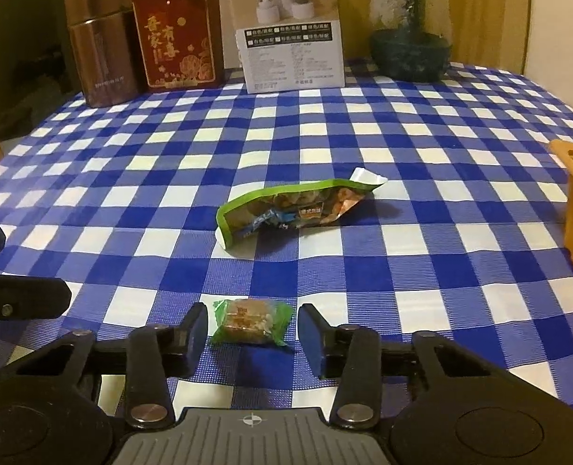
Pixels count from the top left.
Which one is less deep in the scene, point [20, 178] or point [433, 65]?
It's point [20, 178].
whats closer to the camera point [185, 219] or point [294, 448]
Going with point [294, 448].
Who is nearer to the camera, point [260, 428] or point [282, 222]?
The nearer one is point [260, 428].
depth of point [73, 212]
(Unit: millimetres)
It's 256 mm away.
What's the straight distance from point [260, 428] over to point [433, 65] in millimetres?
504 mm or so.
